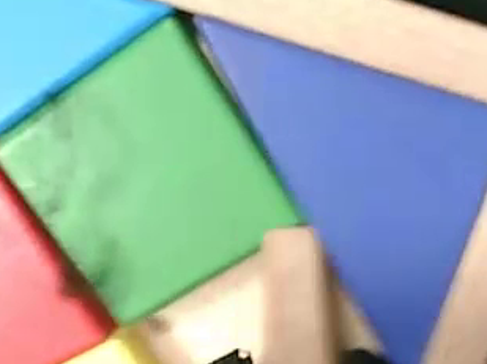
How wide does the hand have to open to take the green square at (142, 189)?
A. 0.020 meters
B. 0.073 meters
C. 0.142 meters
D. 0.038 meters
D.
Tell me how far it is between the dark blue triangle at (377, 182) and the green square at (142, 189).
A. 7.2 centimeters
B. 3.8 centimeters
B.
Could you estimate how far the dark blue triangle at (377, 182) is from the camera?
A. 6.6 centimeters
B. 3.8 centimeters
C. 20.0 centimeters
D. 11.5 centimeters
D.
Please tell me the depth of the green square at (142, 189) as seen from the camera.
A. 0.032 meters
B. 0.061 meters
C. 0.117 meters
C.
